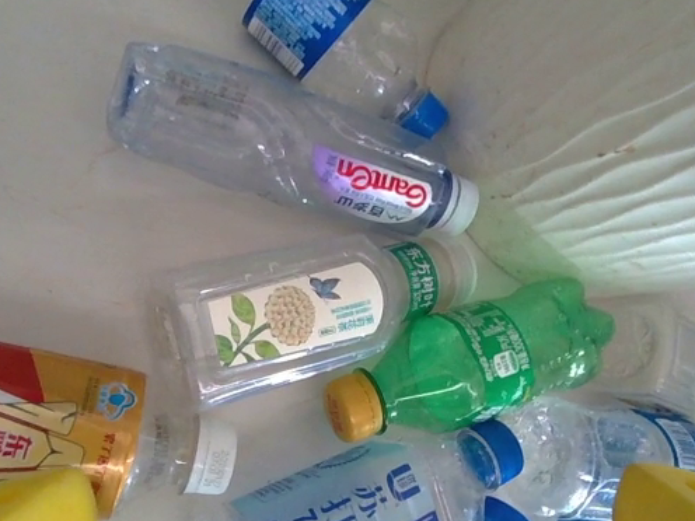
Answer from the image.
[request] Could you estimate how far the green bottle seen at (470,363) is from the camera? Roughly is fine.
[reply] Approx. 25cm.
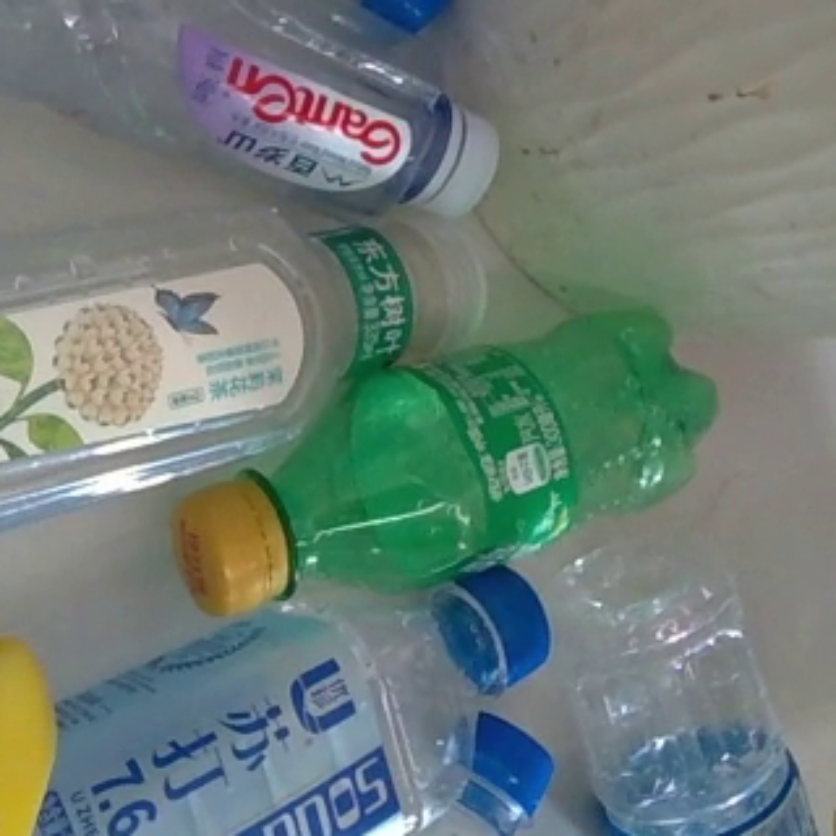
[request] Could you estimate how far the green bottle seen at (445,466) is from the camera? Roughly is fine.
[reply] Approx. 25cm.
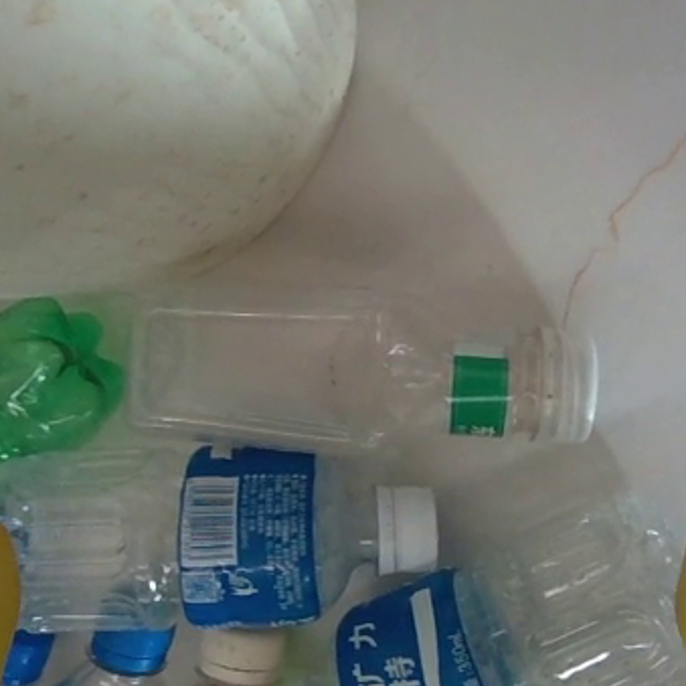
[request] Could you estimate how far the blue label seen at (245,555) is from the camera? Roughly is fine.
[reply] Approx. 26cm.
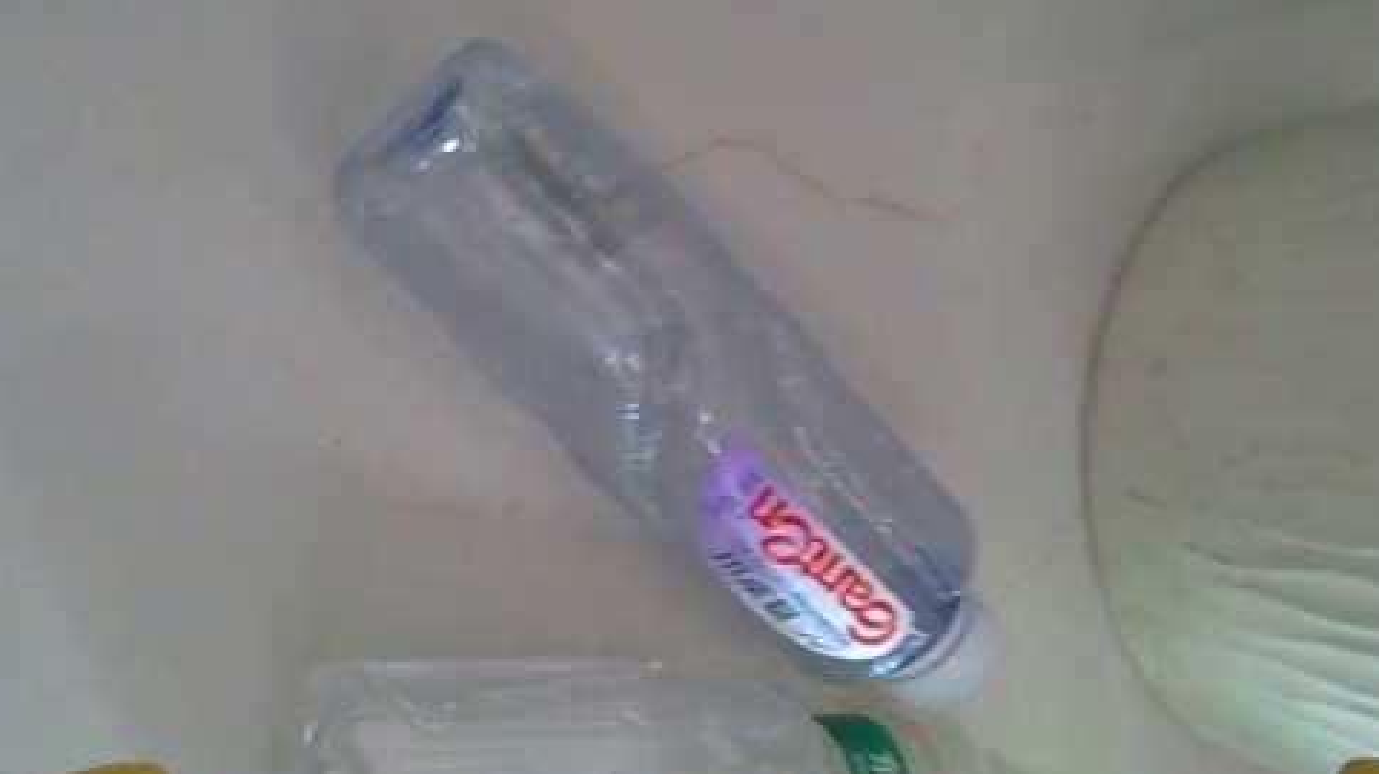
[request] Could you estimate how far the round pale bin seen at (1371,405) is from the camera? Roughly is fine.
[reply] Approx. 26cm.
